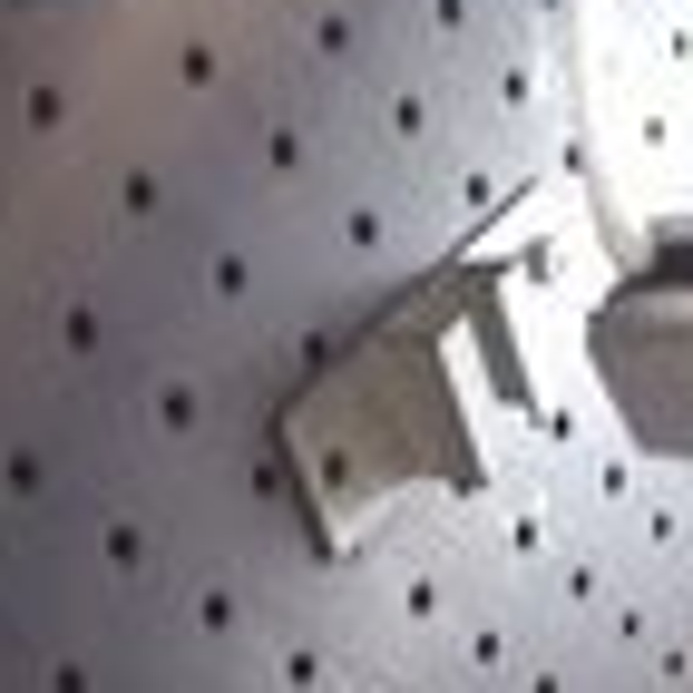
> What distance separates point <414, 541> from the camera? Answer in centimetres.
around 24.9 centimetres
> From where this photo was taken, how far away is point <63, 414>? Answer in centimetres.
around 20.2 centimetres
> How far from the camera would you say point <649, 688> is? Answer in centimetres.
around 29.7 centimetres
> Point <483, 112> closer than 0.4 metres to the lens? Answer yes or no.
yes
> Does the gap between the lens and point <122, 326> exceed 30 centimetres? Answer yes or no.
no
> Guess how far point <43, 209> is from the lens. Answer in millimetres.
around 199 millimetres
